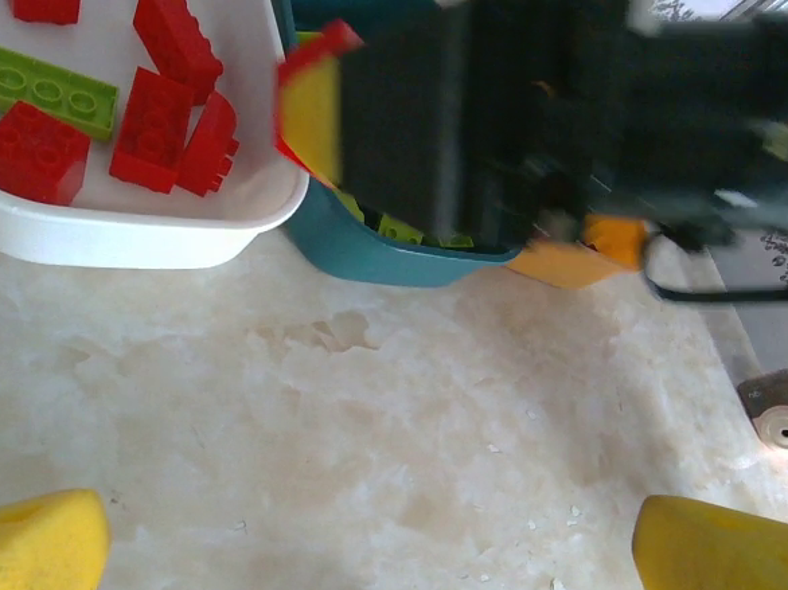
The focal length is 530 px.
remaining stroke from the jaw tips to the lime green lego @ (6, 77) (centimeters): 22
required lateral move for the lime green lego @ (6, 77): left
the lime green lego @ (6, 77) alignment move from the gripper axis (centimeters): 18 left and 7 up
